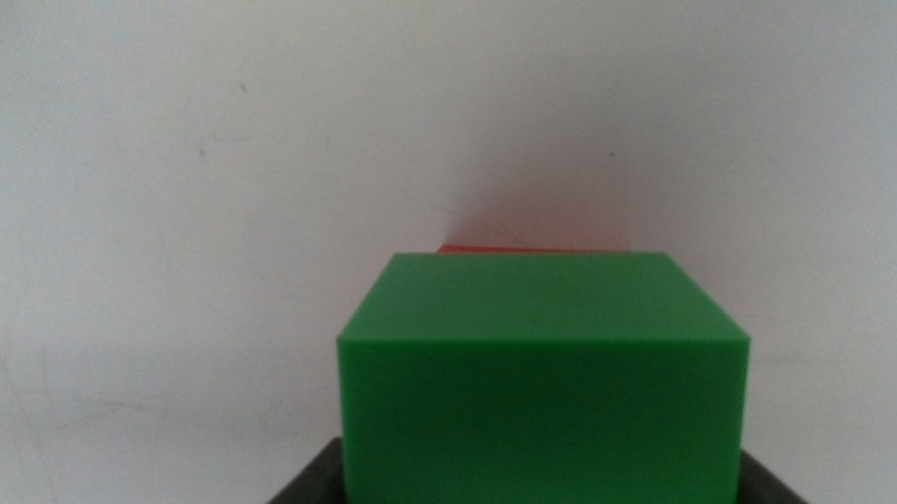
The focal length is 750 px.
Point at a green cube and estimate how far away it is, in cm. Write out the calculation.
Position in the image: (541, 433)
Edge pixels: (342, 424), (741, 424)
Apparent size = 741 − 342 = 399 px
Real size ≈ 5.3 cm
Distance from the camera = focal length × real size / apparent size = 750 × 5.3 / 399 = 10.0 cm
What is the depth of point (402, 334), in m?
0.102
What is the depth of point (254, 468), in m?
0.208
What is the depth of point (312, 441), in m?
0.206
